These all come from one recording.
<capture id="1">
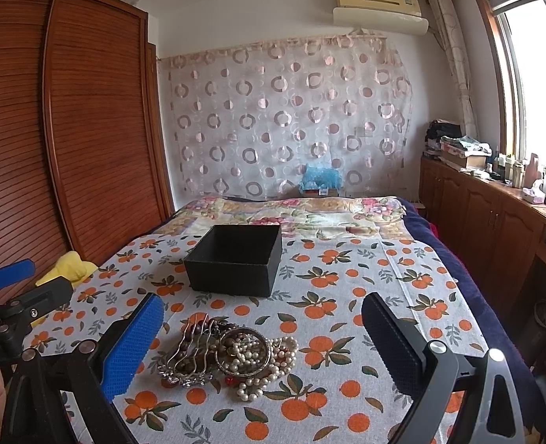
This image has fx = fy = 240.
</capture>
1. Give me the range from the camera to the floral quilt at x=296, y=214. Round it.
5 feet
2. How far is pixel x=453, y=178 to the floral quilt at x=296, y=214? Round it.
4 feet
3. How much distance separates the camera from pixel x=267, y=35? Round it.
6 feet
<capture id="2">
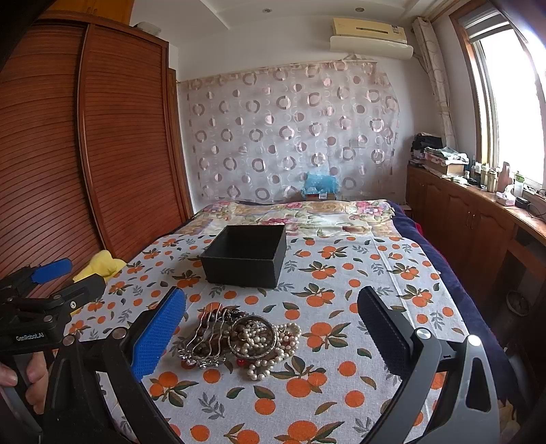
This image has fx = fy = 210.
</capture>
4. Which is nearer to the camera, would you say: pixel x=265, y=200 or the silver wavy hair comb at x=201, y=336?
The silver wavy hair comb at x=201, y=336
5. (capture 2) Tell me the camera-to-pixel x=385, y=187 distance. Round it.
6 feet
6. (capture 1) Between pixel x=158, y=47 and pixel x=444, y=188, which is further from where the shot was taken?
Pixel x=158, y=47
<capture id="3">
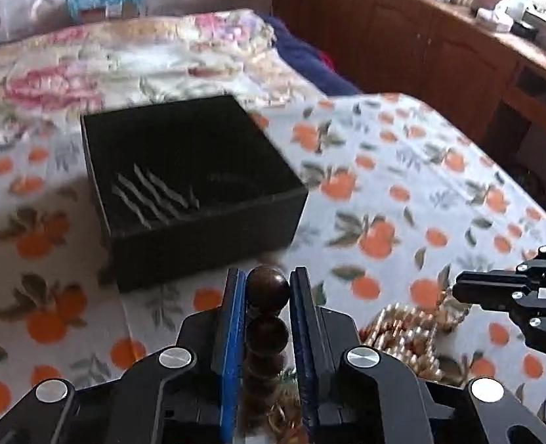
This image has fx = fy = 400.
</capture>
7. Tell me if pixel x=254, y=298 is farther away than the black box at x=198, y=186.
No
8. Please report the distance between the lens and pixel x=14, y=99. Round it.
3 feet
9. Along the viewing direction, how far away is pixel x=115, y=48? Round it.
4 feet
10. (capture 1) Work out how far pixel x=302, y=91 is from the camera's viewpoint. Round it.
6 feet
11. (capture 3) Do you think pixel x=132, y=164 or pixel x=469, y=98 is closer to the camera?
Pixel x=132, y=164
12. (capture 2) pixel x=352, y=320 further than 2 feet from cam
No
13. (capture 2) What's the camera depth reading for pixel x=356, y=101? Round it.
6 feet
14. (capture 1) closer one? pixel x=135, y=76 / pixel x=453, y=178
Pixel x=135, y=76
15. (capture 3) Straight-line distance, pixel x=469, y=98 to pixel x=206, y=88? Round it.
3 feet
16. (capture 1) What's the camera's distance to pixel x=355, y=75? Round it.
6 feet
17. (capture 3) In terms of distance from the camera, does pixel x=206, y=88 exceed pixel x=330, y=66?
No
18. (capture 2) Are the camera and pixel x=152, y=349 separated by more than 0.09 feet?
Yes
